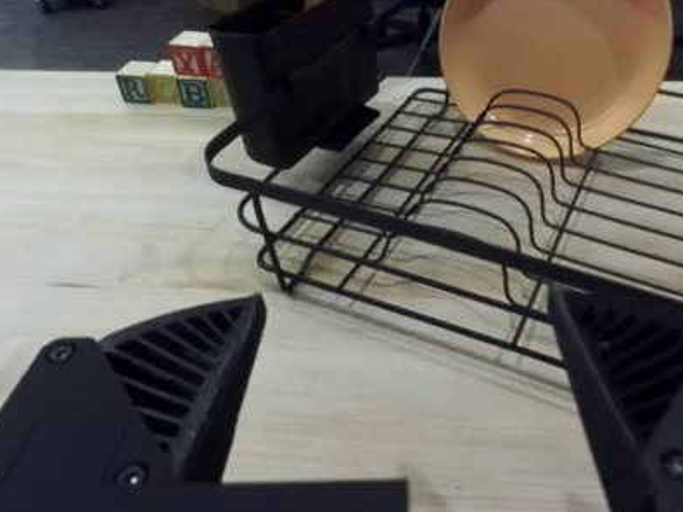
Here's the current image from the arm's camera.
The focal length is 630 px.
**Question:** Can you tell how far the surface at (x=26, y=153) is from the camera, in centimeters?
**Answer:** 57.2 cm

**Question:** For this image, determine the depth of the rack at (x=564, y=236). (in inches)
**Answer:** 17.1 in

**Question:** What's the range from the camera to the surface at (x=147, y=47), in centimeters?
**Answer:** 287.7 cm

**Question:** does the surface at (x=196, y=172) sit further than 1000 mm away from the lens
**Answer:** no

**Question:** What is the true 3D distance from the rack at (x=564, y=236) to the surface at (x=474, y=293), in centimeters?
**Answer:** 8.9 cm

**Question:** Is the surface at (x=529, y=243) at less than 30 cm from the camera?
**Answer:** no

